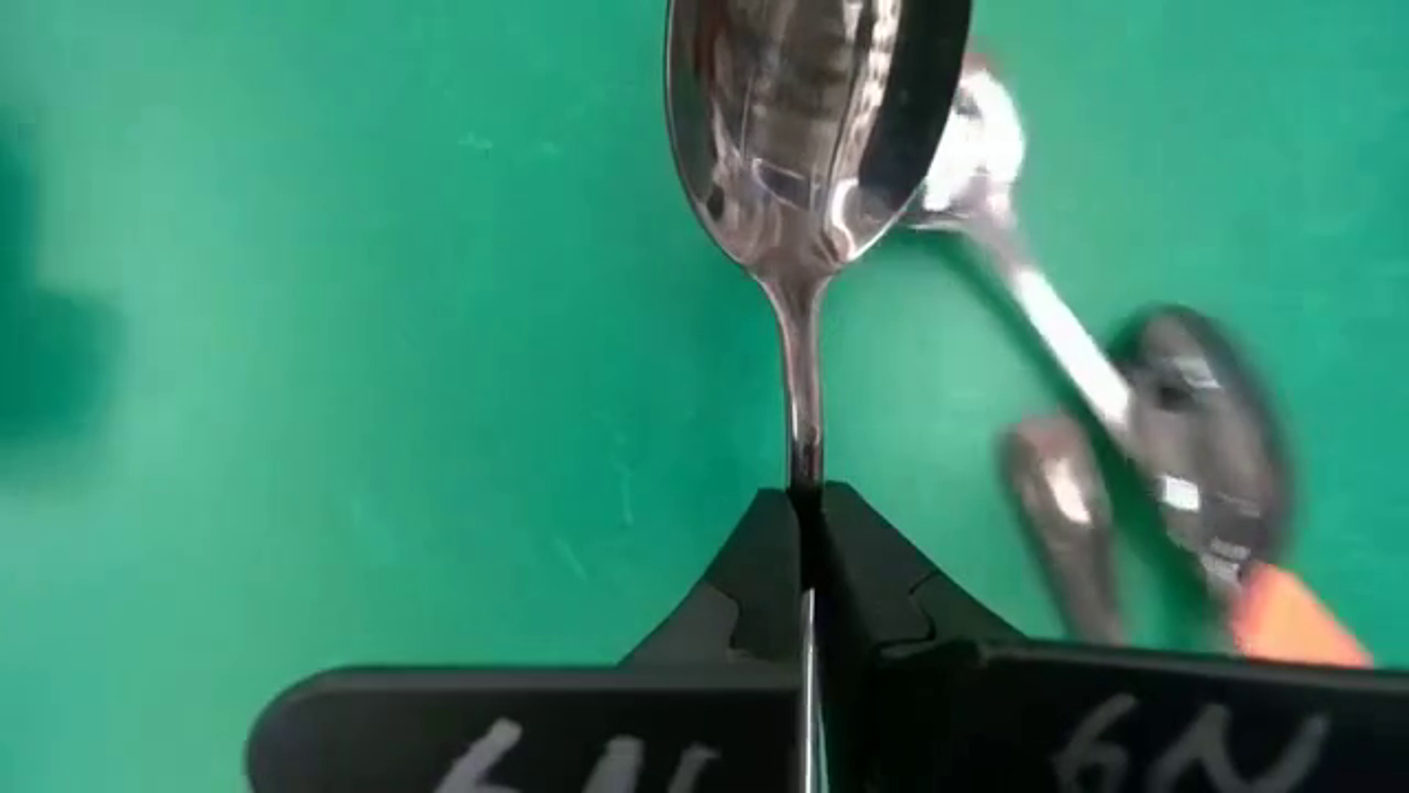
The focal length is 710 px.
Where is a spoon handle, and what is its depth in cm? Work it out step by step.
Pixel: (991, 227)
Edges: (982, 212), (1133, 437)
Size in pixels = sqrt((1133 - 982)^2 + (437 - 212)^2) = 271 px
True size: about 5.5 cm
Depth = focal length * true size / size in pixels = 710 * 5.5 / 271 = 14.4 cm
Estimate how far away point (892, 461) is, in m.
0.154
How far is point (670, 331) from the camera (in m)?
0.155
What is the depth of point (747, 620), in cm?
6.5
